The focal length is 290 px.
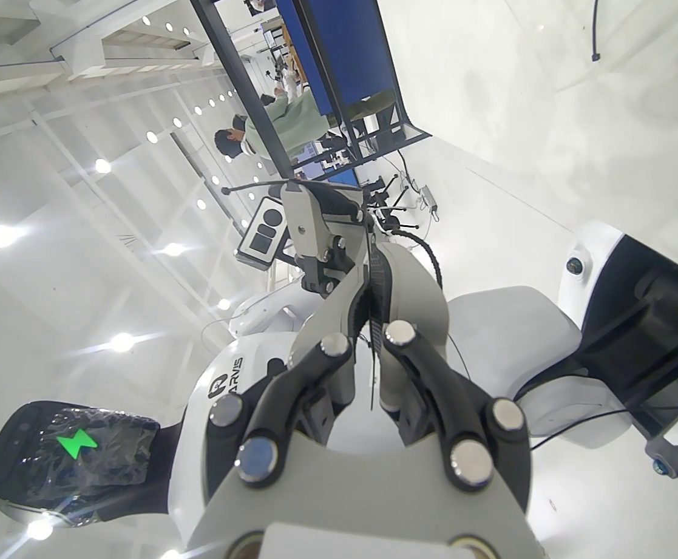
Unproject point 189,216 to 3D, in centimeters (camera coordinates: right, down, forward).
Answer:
(-244.6, -104.5, 490.4)

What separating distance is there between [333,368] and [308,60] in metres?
1.646

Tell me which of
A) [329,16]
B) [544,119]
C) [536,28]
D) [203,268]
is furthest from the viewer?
[203,268]

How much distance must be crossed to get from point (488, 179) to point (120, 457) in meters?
1.839

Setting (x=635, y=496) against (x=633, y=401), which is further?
(x=635, y=496)

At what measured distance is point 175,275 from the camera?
4.234 metres

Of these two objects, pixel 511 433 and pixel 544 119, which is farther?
pixel 544 119

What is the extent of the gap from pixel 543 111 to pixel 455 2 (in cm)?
18.4

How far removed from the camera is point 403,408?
0.089 meters

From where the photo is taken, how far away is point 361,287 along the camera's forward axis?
0.111m

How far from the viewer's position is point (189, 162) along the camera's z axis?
5.311 meters

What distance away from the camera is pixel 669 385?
59.5cm

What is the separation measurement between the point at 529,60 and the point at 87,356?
3.905m

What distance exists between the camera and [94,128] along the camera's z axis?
3674 mm

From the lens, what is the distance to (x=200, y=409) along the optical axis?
410 mm

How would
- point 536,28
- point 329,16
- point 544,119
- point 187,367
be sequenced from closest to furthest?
1. point 536,28
2. point 544,119
3. point 329,16
4. point 187,367

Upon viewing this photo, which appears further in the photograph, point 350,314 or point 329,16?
point 329,16

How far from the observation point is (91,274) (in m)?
3.179

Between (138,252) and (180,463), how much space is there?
4168mm

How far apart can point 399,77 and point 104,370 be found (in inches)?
148.75

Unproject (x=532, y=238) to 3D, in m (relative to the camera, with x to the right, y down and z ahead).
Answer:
(0.994, -0.206, 1.386)

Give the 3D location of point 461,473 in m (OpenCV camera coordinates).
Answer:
(0.024, 0.037, 0.055)

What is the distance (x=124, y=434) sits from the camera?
1.494 feet
